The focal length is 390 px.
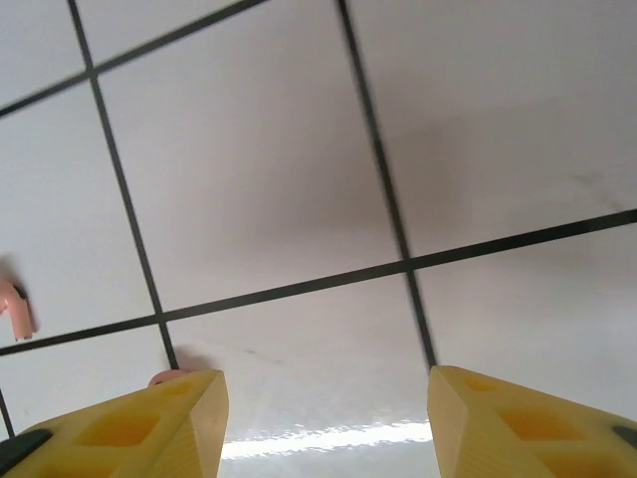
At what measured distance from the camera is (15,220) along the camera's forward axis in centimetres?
17.0

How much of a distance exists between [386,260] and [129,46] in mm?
124

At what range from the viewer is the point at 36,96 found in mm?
160

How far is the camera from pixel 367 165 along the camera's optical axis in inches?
5.13

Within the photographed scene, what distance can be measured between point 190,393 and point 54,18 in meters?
0.162

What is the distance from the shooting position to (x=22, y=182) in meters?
0.167

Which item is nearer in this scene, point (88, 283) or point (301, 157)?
point (301, 157)

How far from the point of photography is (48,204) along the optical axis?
0.541ft

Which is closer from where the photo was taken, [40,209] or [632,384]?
[632,384]

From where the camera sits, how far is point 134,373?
16.4 centimetres

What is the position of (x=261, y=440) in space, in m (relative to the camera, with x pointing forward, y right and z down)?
(0.153, -0.022, 0.077)

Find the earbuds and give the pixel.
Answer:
(11, 310)

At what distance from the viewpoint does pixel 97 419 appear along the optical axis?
0.222 feet

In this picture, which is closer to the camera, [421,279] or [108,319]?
[421,279]

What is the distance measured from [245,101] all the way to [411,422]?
0.417ft

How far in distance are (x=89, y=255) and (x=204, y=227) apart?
0.183ft

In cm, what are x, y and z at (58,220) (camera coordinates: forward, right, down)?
(16.5, -11.0, -1.0)

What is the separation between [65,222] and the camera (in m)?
0.164
